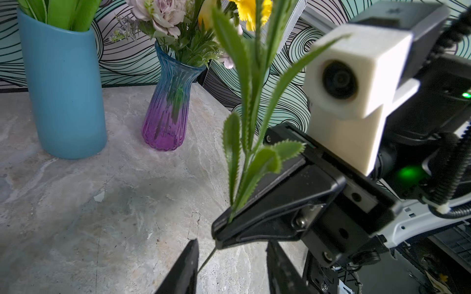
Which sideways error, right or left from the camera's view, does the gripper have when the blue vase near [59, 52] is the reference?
right
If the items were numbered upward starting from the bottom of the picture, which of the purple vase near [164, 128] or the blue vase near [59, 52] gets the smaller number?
the purple vase
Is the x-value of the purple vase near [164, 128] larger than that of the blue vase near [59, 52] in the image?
yes
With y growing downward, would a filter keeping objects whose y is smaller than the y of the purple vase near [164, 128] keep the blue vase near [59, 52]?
yes
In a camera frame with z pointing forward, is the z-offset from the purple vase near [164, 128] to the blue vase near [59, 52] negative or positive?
negative
